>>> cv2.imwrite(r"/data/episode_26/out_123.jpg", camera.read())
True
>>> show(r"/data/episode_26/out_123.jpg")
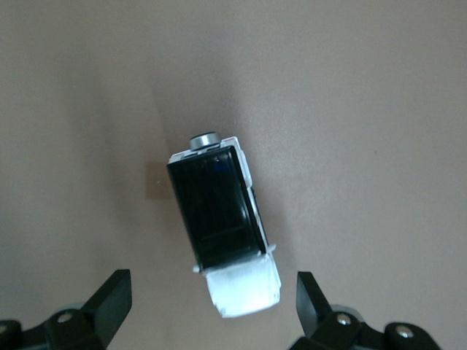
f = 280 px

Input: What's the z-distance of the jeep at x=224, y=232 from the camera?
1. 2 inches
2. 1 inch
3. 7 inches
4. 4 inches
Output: 3.
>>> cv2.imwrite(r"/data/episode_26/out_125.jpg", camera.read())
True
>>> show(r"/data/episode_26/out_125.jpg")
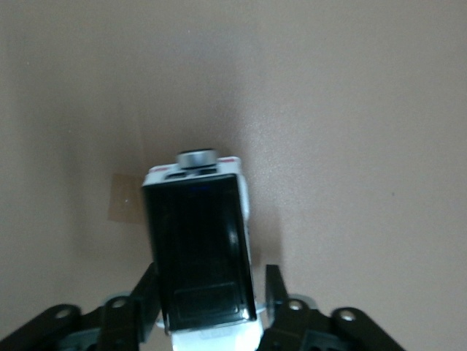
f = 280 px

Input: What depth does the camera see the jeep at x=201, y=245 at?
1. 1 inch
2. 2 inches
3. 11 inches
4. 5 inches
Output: 4.
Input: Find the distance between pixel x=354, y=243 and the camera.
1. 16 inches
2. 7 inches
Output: 2.
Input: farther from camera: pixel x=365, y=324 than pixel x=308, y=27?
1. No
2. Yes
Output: 1.
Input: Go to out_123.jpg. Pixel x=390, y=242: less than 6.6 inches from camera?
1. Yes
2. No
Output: 2.
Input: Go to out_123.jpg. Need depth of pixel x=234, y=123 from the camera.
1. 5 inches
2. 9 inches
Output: 2.
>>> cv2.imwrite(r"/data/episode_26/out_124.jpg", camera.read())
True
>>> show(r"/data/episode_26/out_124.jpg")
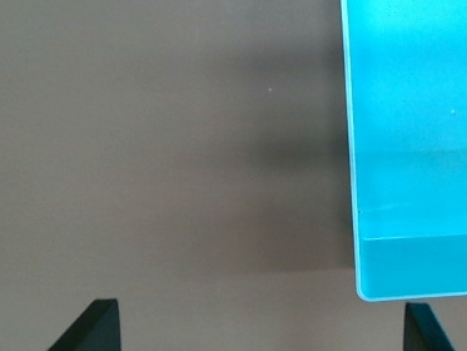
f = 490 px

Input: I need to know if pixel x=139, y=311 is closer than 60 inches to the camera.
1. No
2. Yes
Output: 2.
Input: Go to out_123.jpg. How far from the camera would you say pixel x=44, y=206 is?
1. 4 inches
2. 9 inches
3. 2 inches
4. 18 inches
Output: 2.
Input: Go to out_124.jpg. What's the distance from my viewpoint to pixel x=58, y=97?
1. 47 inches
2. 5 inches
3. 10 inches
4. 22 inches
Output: 4.
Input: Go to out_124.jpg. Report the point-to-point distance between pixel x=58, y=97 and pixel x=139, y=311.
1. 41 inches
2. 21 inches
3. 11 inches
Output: 3.
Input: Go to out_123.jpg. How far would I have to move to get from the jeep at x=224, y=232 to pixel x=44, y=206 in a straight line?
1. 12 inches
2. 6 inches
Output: 2.
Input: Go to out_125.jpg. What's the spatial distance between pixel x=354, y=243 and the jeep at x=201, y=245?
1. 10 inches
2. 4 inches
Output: 2.
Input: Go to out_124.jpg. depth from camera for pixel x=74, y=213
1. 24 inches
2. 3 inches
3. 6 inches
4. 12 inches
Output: 1.
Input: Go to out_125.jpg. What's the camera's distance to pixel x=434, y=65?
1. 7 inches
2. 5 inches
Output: 1.
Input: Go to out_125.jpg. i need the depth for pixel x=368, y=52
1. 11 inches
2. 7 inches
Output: 2.
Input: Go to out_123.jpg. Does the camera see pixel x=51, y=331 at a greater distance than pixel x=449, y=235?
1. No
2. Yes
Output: 1.
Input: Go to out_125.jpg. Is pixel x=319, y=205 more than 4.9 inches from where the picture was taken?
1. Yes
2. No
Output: 1.
